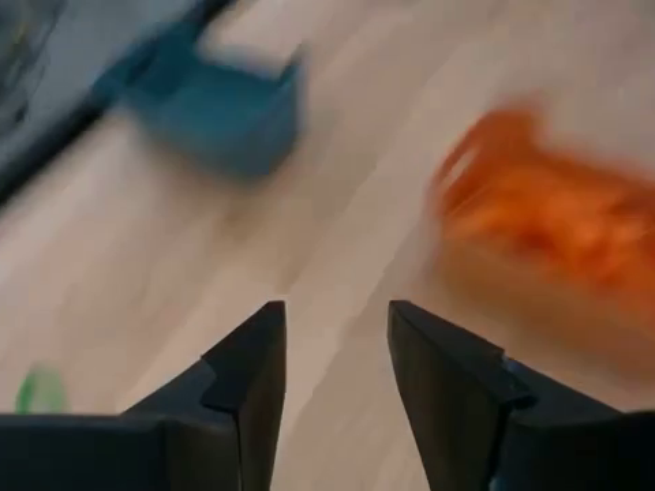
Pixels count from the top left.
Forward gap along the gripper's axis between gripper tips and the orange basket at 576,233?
0.114 m
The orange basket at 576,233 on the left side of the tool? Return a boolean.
False
